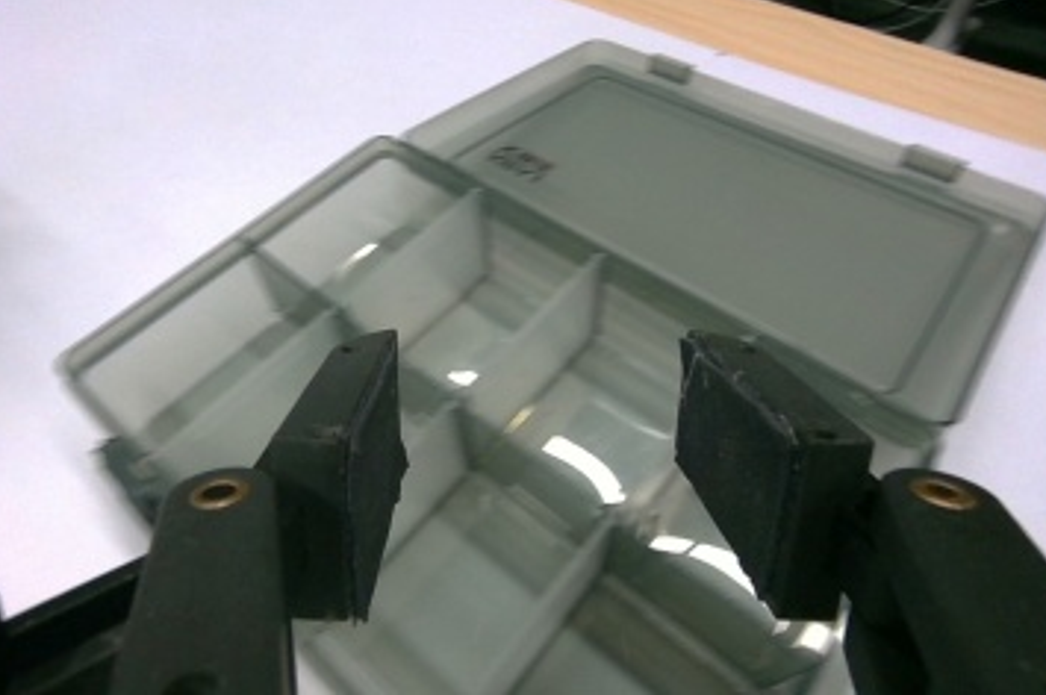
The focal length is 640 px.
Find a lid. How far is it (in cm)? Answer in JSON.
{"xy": [838, 234], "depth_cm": 23.8}
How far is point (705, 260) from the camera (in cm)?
23.5
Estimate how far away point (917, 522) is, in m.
0.062
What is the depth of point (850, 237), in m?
0.237
